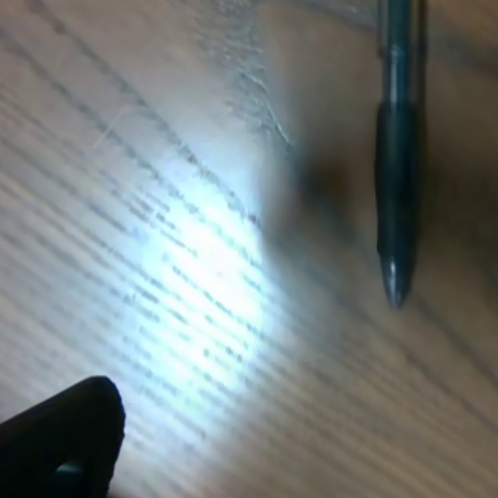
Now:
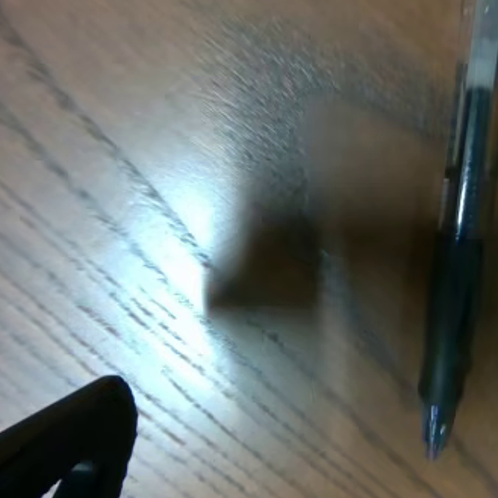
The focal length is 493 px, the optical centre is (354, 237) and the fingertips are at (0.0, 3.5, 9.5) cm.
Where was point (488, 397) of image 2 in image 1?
[439, 254]
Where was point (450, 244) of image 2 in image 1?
[388, 119]
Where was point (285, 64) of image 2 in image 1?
out of view
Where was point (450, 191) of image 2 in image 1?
[383, 70]
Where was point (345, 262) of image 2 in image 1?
[304, 144]
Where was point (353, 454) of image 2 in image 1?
[330, 319]
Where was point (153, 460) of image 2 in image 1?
[162, 338]
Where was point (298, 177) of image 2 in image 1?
[260, 75]
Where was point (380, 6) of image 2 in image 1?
out of view
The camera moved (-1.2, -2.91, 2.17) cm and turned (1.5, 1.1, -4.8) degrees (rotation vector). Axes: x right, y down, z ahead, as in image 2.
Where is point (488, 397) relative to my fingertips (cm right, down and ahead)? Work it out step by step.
Same point in image 1: (439, 254)
Lens distortion: small
Corrected for the turn = (439, 254) rotated by (-1.5, -1.1, 4.8) degrees = (427, 273)
Parallax in y = 273 - 397 = -124 px
Pixels from centre = 273 - 237 = 36 px
Depth = (focal length * move down - pixels from centre * move ahead) / parallax = (493 * (-2.91) - 36 * 2.17) / (-124) = (-1434.63 - 78.12) / (-124) = -1512.75 / (-124) = 12.2 cm
Right of the camera = (x - centre x) * depth / focal length = (488 - 354) * 12.2 / 493 = 3.3 cm
Down from the camera = (y - centre y) * depth / focal length = (397 - 237) * 12.2 / 493 = 4.0 cm
Offset = (right, down, depth) - fingertips = (3.3, 4.0, 12.2) - (0.0, 3.5, 9.5) = (3.3, 0.5, 2.7) cm
If I closed now, would that point be between the fingertips? no
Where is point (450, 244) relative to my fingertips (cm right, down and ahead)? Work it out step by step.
Same point in image 1: (388, 119)
Lens distortion: small
Corrected for the turn = (388, 119) rotated by (-1.5, -1.1, 4.8) degrees = (387, 136)
Parallax in y = 136 - 244 = -108 px
Pixels from centre = 136 - 237 = -101 px
Depth = (focal length * move down - pixels from centre * move ahead) / parallax = (493 * (-2.91) - (-101) * 2.17) / (-108) = (-1434.63 - (-219.17)) / (-108) = -1215.46 / (-108) = 11.3 cm
Right of the camera = (x - centre x) * depth / focal length = (450 - 354) * 11.3 / 493 = 2.2 cm
Down from the camera = (y - centre y) * depth / focal length = (244 - 237) * 11.3 / 493 = 0.2 cm
Offset = (right, down, depth) - fingertips = (2.2, 0.2, 11.3) - (0.0, 3.5, 9.5) = (2.2, -3.3, 1.8) cm
If I closed now, would that point be between the fingertips? no
